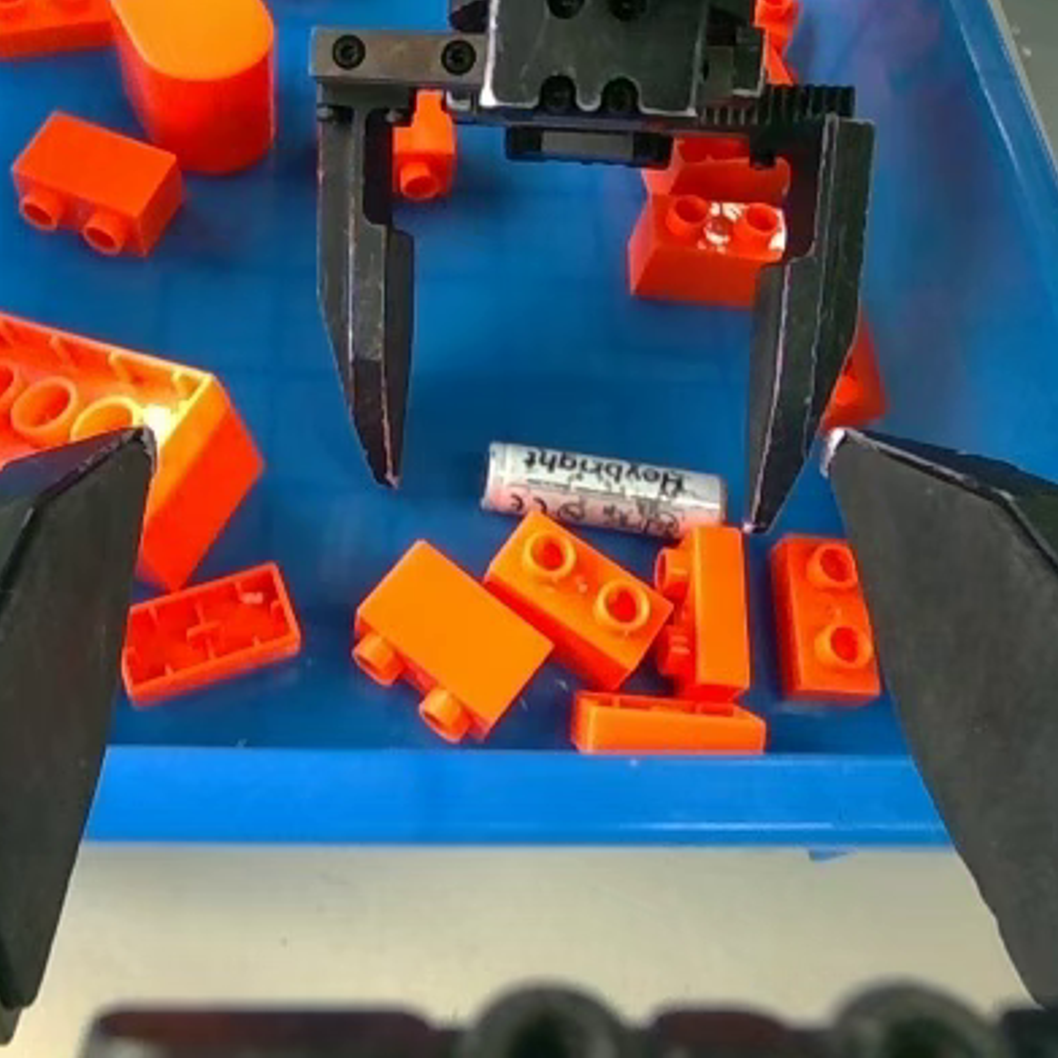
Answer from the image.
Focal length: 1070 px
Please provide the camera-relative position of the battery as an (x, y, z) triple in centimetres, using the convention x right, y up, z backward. (3.1, -1.3, -19.4)
